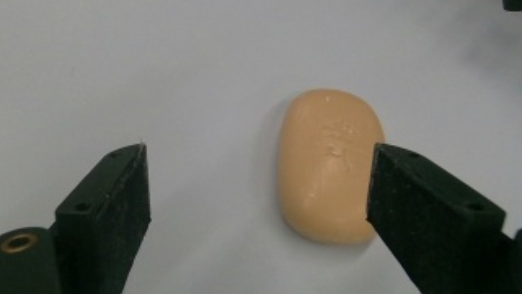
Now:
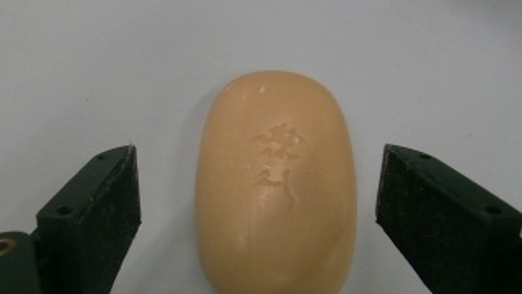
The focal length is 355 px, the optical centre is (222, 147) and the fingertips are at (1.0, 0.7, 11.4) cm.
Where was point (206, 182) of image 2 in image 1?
[287, 152]
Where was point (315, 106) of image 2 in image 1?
[363, 113]
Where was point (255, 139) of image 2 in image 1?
[323, 128]
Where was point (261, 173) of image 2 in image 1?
[328, 148]
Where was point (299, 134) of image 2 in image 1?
[352, 128]
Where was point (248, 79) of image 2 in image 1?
[316, 92]
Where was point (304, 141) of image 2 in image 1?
[355, 133]
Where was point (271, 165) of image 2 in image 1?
[334, 145]
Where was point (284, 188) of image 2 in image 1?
[343, 159]
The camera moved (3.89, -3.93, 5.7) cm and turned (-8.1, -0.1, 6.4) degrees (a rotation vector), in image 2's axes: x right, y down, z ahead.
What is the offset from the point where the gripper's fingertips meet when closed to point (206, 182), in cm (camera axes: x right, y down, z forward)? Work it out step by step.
In image 1: (287, 152)
Lens distortion: small
Without the rotation = (287, 152) rotated by (8.1, 0.1, -6.4) degrees = (286, 94)
Parallax in y = 94 − 182 = -88 px
Pixels from centre = 94 − 147 = -53 px
Depth = (focal length × move down − pixels from centre × move ahead) / parallax = (355 × (-3.93) − (-53) × 5.7) / (-88) = (-1395.15 − (-302.1)) / (-88) = -1093.05 / (-88) = 12.4 cm
Right of the camera = (x − centre x) × depth / focal length = (206 − 222) × 12.4 / 355 = -0.6 cm
Down from the camera = (y − centre y) × depth / focal length = (182 − 147) × 12.4 / 355 = 1.2 cm
Offset = (right, down, depth) − fingertips = (-0.6, 1.2, 12.4) − (1.0, 0.7, 11.4) = (-1.6, 0.5, 1.0) cm
Would the fingertips close on that exact spot? maybe
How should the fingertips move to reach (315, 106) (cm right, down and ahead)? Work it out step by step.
In image 1: (363, 113)
Lens distortion: small
Without the rotation = (363, 113) rotated by (8.1, 0.1, -6.4) degrees = (360, 45)
Parallax in y = 45 − 106 = -61 px
Pixels from centre = 45 − 147 = -102 px
Depth = (focal length × move down − pixels from centre × move ahead) / parallax = (355 × (-3.93) − (-102) × 5.7) / (-61) = (-1395.15 − (-581.4)) / (-61) = -813.75 / (-61) = 13.3 cm
Right of the camera = (x − centre x) × depth / focal length = (315 − 222) × 13.3 / 355 = 3.5 cm
Down from the camera = (y − centre y) × depth / focal length = (106 − 147) × 13.3 / 355 = -1.5 cm
Offset = (right, down, depth) − fingertips = (3.5, -1.5, 13.3) − (1.0, 0.7, 11.4) = (2.5, -2.2, 1.9) cm
Would the fingertips close on that exact spot? no
